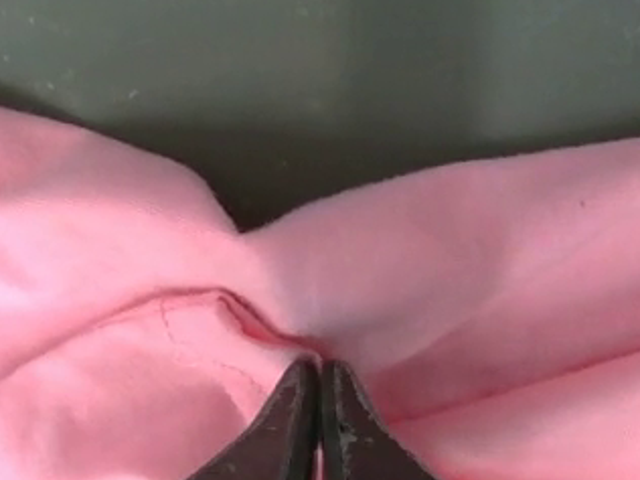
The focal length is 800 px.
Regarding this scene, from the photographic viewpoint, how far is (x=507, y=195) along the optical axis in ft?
0.44

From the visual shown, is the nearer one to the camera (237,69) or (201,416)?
(237,69)

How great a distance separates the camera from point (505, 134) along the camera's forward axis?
0.14 metres

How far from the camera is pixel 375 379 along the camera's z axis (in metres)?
0.15

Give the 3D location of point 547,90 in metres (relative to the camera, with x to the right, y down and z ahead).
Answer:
(0.037, -0.024, 0.130)

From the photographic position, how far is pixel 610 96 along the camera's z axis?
12.8 cm

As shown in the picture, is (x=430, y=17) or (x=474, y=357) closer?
(x=430, y=17)

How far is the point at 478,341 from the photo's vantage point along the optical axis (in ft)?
0.48

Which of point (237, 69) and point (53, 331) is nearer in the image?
point (237, 69)

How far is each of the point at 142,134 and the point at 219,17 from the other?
28 mm

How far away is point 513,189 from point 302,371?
4.7cm

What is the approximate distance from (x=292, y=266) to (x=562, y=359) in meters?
0.05

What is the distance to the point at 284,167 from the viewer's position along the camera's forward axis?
0.15m

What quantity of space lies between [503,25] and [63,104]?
0.08 m

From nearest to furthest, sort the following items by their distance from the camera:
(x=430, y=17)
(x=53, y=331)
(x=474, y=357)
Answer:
(x=430, y=17) < (x=474, y=357) < (x=53, y=331)

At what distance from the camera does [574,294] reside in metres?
0.14

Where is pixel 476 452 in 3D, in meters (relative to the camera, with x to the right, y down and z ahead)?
(0.030, 0.041, 0.150)

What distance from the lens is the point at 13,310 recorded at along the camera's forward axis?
16.8 centimetres

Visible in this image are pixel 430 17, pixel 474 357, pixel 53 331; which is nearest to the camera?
pixel 430 17

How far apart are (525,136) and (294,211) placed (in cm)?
4.1

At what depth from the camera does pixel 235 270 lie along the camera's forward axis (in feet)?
0.47

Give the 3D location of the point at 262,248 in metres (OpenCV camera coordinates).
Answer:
(-0.010, 0.001, 0.140)
